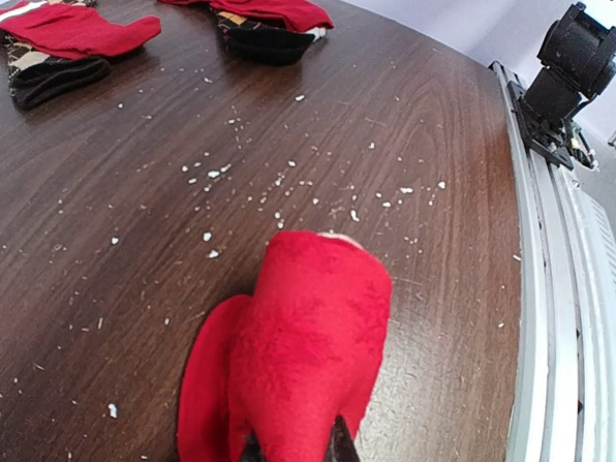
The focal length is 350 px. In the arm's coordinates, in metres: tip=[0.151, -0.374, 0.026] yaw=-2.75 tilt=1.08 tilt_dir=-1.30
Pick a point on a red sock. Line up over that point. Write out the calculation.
Red sock: at (299, 14)
Going straight down, the gripper lands at: (299, 430)
Error right in the picture ≈ -0.004 m
Error up in the picture ≈ 0.345 m
Picture right, in the arm's axes = (cos(yaw), sin(yaw)) = (cos(-2.75), sin(-2.75)) = (-0.924, -0.382)
Picture up, in the arm's axes = (-sin(yaw), cos(yaw)) = (0.382, -0.924)
Move = error right * picture right + error up * picture up = -0.004 * (-0.924, -0.382) + 0.345 * (0.382, -0.924) = (0.135, -0.317) m
Target = tip + move = (0.151, -0.374) + (0.135, -0.317) = (0.286, -0.691) m
Length of the move = sqrt(0.135^2 + (-0.317)^2) = 0.345 m
Lined up before moving (within 0.02 m)? 0.345 >= 0.02, so no
